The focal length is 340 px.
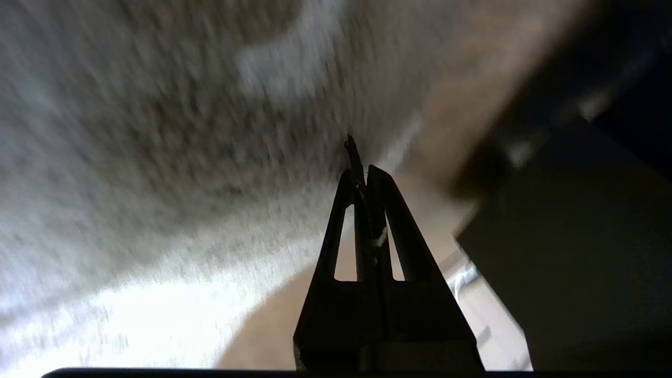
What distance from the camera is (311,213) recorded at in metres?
0.19

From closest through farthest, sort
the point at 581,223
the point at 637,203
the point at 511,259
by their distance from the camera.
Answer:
the point at 637,203 < the point at 581,223 < the point at 511,259

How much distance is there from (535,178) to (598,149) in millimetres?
46

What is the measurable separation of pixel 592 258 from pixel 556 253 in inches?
0.97

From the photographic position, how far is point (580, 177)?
20.4cm

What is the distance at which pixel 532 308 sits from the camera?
0.26 m

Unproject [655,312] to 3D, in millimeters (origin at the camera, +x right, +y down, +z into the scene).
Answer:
(167, 61, 179)

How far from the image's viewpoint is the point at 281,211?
0.618ft

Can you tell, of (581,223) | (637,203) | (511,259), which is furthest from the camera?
(511,259)

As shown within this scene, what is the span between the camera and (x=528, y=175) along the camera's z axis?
0.24 meters

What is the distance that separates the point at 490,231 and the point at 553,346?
93 mm

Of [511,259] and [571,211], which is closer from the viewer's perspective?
[571,211]

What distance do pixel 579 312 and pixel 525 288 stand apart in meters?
0.04

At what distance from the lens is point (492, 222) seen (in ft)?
0.92

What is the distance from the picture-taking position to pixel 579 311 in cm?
22.2

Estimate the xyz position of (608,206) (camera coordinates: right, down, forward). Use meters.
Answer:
(0.153, 0.006, 0.192)

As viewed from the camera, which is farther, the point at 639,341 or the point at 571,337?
the point at 571,337

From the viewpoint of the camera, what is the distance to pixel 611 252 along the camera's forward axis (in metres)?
0.19

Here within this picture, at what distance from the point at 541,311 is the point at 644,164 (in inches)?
5.12

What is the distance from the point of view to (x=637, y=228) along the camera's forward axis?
18.0 centimetres

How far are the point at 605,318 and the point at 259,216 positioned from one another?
21.5cm

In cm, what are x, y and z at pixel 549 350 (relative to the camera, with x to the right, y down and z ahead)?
(15.8, 11.5, 25.3)

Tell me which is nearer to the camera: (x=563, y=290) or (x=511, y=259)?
(x=563, y=290)
